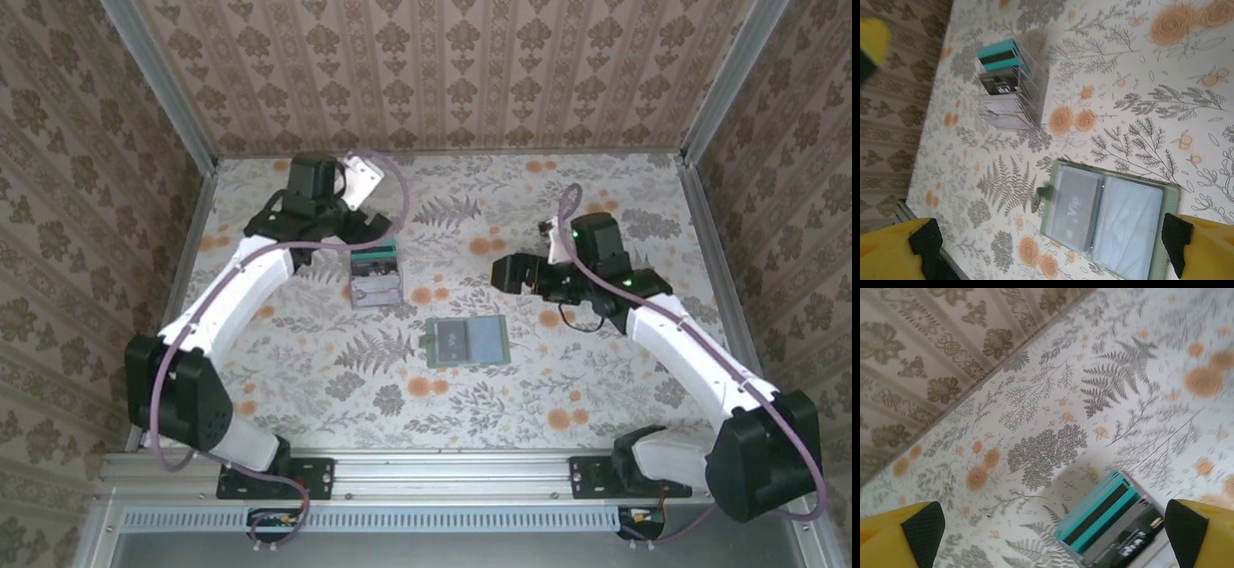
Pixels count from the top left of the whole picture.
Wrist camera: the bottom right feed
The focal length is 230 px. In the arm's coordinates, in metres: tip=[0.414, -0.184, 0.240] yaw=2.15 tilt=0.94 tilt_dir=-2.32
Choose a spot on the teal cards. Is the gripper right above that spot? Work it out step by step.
Teal cards: at (1100, 513)
Spot straight below the gripper: (1104, 525)
Offset right in the picture ≈ -0.003 m
Offset up in the picture ≈ 0.012 m
Picture right, in the arm's axes = (cos(yaw), sin(yaw)) = (cos(2.15), sin(2.15)) = (-0.547, 0.837)
Picture up, in the arm's axes = (-sin(yaw), cos(yaw)) = (-0.837, -0.547)
Move = offset right × picture right + offset up × picture up = -0.003 × (-0.547, 0.837) + 0.012 × (-0.837, -0.547) = (-0.008, -0.009) m
Goal = tip + move = (0.414, -0.184) + (-0.008, -0.009) = (0.406, -0.193) m
Distance to move = √((-0.008)² + (-0.009)²) = 0.012 m
Lined up (within 0.02 m)? 0.012 < 0.02, so yes
